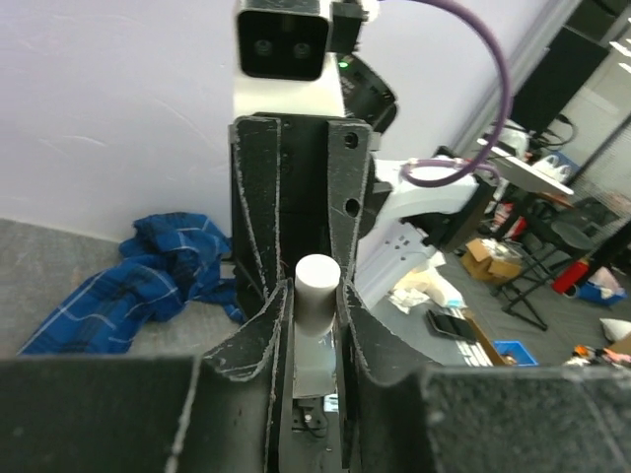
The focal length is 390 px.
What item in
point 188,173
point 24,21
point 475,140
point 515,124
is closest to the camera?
point 24,21

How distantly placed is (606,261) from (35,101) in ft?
14.34

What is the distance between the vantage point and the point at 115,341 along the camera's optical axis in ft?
1.80

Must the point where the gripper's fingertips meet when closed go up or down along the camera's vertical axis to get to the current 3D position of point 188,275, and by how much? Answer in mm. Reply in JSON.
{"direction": "down", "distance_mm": 44}

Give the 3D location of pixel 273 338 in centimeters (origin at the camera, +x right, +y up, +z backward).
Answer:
(-1.1, -2.3, -8.9)

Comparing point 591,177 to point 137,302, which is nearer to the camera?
point 137,302

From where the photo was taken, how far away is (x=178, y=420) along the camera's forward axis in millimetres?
32

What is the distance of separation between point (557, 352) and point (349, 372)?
3.41 m

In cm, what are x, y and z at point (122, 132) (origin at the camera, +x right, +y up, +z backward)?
(-34.1, 18.1, -65.8)

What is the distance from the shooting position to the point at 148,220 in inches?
27.03

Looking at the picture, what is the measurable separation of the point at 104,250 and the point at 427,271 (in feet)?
2.44

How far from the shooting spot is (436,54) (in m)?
0.69

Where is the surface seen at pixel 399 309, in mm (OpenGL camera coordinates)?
(195, -180, -963)

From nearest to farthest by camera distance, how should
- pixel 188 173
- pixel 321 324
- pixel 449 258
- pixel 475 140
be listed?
pixel 321 324
pixel 188 173
pixel 475 140
pixel 449 258

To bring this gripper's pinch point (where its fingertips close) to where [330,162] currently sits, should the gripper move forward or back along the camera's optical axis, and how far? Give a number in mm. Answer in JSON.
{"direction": "forward", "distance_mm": 35}

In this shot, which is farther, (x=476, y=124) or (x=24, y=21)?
(x=476, y=124)

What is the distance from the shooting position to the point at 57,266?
24.78 inches

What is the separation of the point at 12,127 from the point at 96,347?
394 mm

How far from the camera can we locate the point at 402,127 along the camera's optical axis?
0.77m

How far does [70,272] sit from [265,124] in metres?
0.61

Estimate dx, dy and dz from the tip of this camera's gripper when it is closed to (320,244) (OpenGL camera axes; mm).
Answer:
(1, 15, -41)

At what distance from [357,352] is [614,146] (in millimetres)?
4950

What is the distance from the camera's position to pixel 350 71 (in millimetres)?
259

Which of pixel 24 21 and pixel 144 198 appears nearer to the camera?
pixel 24 21

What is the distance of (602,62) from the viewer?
2.590ft

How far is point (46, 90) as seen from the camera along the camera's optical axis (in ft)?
1.95

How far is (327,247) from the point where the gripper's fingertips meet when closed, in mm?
35
